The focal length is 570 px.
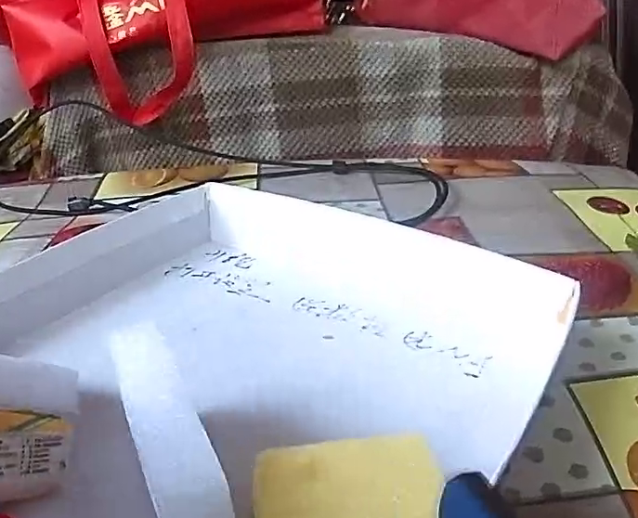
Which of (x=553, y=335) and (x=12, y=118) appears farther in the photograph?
(x=12, y=118)

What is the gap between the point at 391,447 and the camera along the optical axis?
17.7cm

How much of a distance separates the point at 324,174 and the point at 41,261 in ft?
1.02

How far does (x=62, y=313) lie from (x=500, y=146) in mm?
518

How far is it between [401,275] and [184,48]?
0.40m

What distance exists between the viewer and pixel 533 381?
0.25 meters

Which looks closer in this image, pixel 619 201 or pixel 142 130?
pixel 619 201

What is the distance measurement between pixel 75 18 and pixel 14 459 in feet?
1.92

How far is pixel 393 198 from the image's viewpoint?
48.7cm

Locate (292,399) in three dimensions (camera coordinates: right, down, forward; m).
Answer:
(-0.011, 0.060, 0.242)

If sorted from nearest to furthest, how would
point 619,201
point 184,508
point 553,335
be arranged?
point 184,508 → point 553,335 → point 619,201

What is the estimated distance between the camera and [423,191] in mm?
493

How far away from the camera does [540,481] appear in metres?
0.20

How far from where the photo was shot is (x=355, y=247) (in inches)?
12.53

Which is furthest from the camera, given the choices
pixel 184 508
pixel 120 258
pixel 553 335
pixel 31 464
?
pixel 120 258

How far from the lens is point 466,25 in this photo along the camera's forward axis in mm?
604

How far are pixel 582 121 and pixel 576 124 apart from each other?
1.1 cm

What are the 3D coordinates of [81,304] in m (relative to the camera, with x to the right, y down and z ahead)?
(-0.135, 0.025, 0.307)

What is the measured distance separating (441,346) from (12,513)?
0.21 metres

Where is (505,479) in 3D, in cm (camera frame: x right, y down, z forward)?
(7.7, 8.3, 20.6)

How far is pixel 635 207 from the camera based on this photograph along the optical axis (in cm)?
45.2

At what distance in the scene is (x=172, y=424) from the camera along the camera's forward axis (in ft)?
0.51
